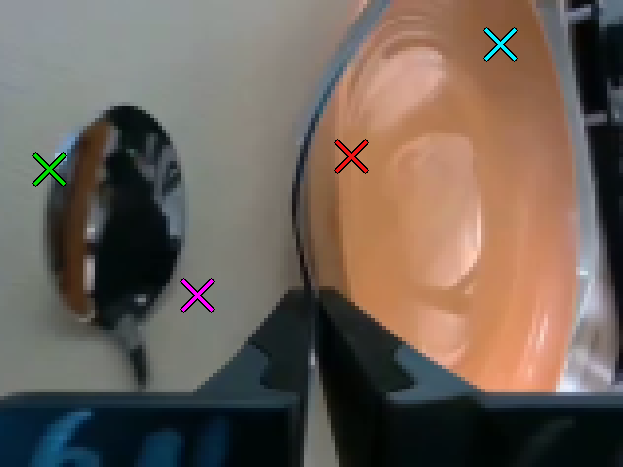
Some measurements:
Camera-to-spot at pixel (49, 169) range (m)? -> About 0.095 meters
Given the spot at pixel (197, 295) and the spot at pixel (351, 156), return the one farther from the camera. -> The spot at pixel (351, 156)
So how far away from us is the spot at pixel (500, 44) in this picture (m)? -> About 0.243 meters
